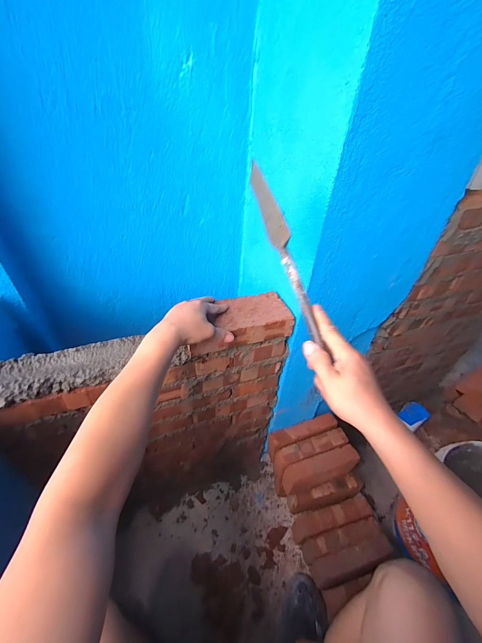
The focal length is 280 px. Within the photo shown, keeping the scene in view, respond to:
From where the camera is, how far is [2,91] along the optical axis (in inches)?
18.60

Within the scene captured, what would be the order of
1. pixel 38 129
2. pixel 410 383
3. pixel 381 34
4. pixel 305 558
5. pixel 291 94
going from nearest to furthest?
pixel 381 34, pixel 291 94, pixel 38 129, pixel 305 558, pixel 410 383

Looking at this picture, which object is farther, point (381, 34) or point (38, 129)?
point (38, 129)

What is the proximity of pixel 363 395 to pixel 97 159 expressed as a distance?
650 mm

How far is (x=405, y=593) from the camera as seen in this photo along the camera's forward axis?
0.385m

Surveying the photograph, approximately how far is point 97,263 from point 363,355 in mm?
738

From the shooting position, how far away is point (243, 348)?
1.916 feet

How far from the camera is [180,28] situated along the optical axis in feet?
1.605

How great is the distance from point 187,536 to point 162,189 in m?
0.947

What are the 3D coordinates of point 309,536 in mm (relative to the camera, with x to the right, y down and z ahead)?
(183, 572, 746)

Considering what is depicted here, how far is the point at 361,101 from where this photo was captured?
34.4cm

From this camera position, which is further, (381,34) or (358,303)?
(358,303)

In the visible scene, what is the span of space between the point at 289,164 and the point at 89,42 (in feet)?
1.274

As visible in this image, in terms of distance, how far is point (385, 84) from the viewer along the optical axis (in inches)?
13.47

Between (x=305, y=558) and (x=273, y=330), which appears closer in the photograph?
(x=273, y=330)

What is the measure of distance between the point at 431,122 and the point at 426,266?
0.300m

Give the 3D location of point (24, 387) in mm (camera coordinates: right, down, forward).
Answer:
(-345, 105, 448)

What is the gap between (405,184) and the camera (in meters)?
0.454

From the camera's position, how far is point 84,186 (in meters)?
0.592

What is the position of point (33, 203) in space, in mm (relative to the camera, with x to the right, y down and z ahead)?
(-433, -246, 584)

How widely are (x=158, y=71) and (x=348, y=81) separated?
1.212ft

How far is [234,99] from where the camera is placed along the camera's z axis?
0.576 m

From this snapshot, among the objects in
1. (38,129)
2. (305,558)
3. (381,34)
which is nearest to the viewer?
(381,34)
